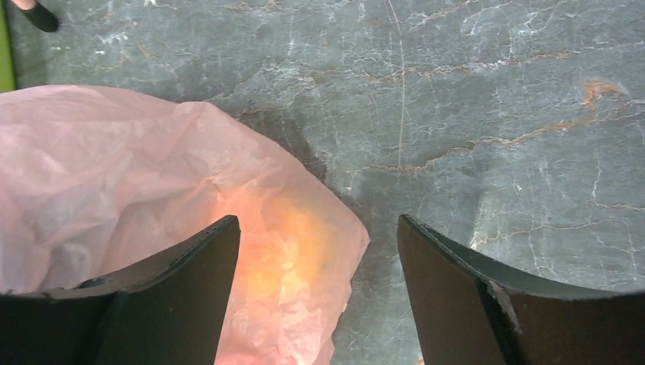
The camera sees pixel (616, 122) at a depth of 18 cm.
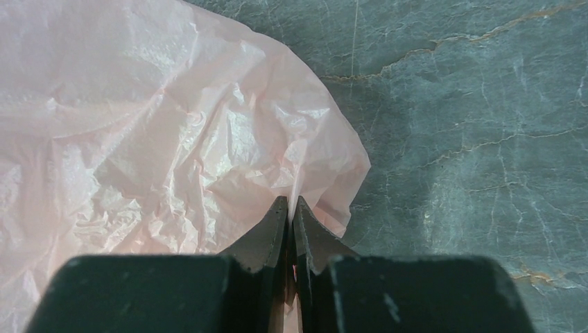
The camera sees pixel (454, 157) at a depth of 16 cm.
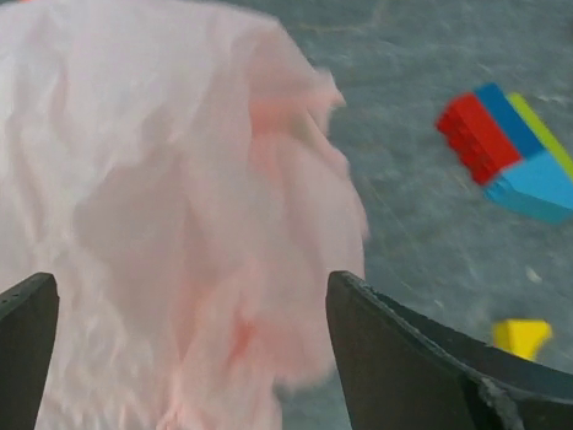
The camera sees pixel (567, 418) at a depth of 6 cm.
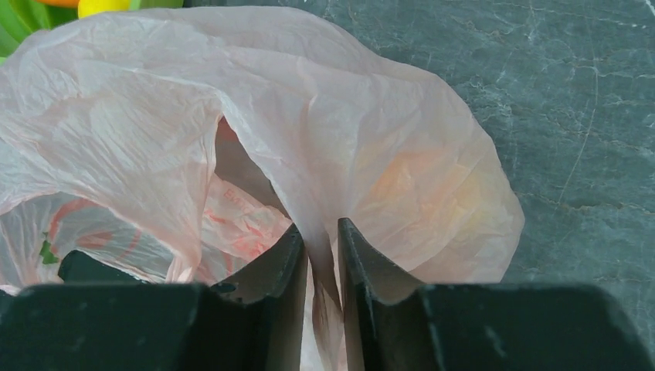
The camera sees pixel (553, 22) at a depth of 28 cm.
